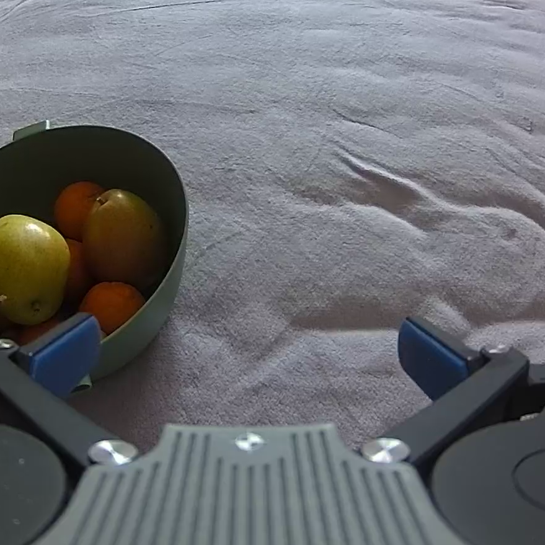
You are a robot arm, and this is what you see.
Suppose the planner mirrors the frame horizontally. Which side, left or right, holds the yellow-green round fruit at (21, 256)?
right
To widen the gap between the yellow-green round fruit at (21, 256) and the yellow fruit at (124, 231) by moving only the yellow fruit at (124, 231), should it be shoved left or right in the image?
right
